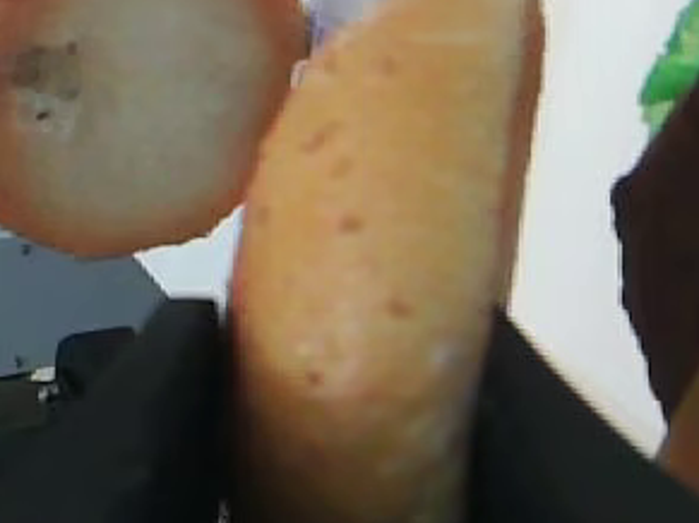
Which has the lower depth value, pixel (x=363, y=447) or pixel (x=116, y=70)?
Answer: pixel (x=363, y=447)
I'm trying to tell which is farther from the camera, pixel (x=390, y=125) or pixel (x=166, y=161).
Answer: pixel (x=166, y=161)
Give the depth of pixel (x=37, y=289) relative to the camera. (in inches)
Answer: 39.7
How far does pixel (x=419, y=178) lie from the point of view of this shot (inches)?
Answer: 4.1
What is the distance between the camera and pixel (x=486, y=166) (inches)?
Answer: 4.2
